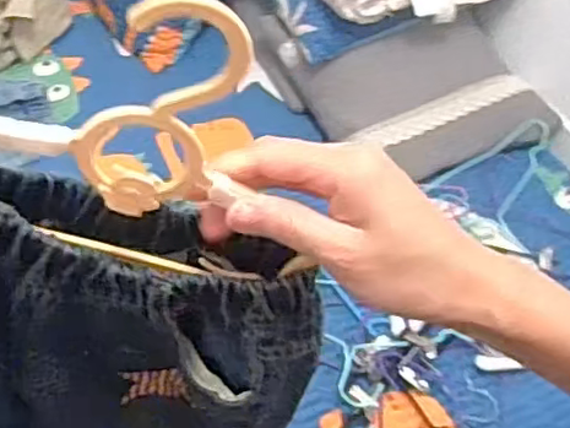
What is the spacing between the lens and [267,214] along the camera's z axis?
1.049 ft

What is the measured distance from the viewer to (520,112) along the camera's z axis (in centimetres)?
134.4

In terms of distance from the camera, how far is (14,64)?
1318 mm

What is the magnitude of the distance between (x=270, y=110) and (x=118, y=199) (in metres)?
1.125

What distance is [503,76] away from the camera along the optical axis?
137.9cm

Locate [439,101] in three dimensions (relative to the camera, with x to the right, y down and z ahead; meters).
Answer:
(0.266, -0.204, 1.342)

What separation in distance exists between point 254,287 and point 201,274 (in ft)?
0.086

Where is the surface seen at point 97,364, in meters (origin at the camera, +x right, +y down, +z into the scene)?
(-0.116, 0.093, 0.447)

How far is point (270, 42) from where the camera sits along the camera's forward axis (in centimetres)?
136.3

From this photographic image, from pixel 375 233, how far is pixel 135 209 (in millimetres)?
101

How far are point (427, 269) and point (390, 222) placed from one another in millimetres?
24

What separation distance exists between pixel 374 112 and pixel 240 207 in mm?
1037

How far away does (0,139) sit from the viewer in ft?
0.976

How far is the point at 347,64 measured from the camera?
1.301 m

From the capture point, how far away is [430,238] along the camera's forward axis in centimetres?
32.0

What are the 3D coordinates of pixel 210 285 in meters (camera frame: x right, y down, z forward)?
(-0.037, 0.034, 0.357)

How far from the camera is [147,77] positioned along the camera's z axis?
143.8cm

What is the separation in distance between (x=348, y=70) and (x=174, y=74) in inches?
14.07
